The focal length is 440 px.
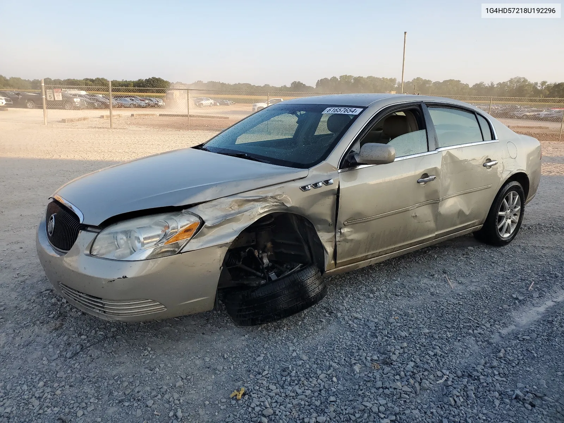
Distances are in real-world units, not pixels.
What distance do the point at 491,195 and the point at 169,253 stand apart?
3.42 meters

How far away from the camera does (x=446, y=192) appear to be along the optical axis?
156 inches

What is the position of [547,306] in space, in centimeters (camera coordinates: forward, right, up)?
(353, 211, -76)

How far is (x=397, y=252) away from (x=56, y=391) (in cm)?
271

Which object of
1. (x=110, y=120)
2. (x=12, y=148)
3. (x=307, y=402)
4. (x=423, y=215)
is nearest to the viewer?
(x=307, y=402)

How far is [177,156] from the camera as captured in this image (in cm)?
375

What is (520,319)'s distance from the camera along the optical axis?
333 cm

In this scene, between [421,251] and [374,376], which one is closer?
[374,376]

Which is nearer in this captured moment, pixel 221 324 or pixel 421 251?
pixel 221 324

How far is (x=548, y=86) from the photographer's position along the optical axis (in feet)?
157

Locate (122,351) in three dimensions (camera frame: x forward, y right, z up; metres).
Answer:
(2.85, -1.03, -0.90)

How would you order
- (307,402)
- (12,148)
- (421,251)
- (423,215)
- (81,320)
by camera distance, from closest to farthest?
(307,402)
(81,320)
(423,215)
(421,251)
(12,148)

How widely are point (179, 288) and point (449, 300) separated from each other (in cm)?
224

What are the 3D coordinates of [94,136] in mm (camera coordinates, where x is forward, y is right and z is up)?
(14914, -6290, 2508)

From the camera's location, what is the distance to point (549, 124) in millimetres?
27812

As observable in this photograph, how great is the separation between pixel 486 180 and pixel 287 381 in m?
2.97

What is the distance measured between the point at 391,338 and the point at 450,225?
1576 mm

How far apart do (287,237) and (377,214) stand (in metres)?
0.75

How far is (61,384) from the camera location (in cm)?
251

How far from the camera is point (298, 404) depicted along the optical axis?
7.91 ft

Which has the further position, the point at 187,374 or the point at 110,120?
the point at 110,120

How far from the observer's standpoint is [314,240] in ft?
10.6

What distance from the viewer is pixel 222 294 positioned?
3.30 meters
